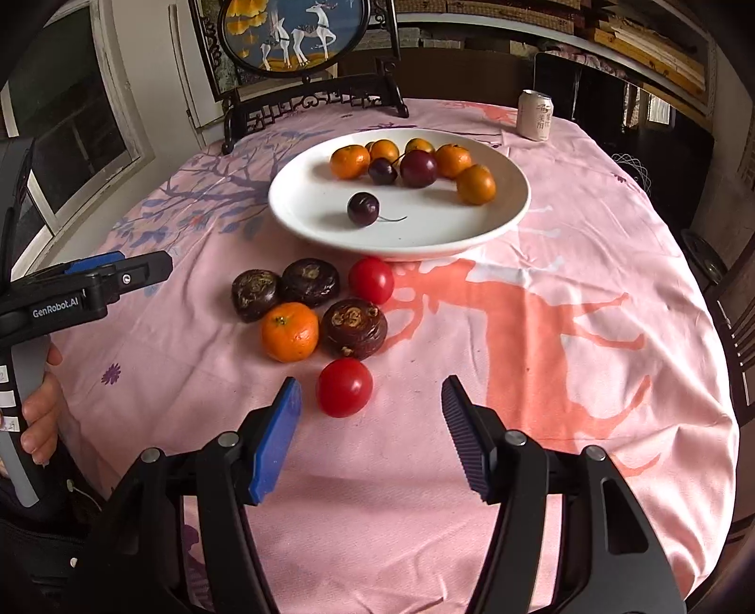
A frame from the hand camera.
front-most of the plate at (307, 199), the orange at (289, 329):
orange
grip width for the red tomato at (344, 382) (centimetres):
2.9
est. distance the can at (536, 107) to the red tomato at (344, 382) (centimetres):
51.7
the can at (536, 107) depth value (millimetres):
346
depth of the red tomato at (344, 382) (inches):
5.6
